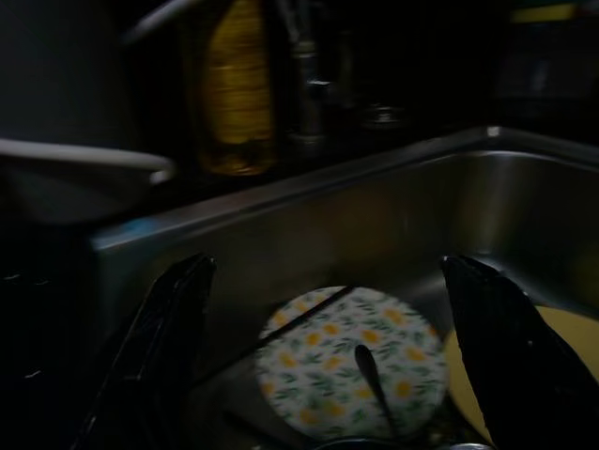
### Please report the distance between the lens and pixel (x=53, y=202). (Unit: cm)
30.0cm

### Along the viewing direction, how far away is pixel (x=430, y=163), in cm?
44.6cm

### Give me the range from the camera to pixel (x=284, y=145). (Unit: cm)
42.3cm

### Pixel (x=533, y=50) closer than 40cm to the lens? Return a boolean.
false

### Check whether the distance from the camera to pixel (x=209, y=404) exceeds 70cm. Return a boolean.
false

